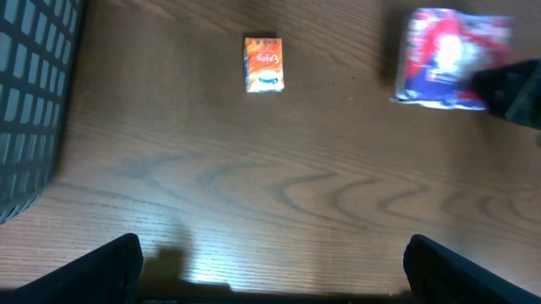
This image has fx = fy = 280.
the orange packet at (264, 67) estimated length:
8 cm
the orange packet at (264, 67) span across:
5 cm
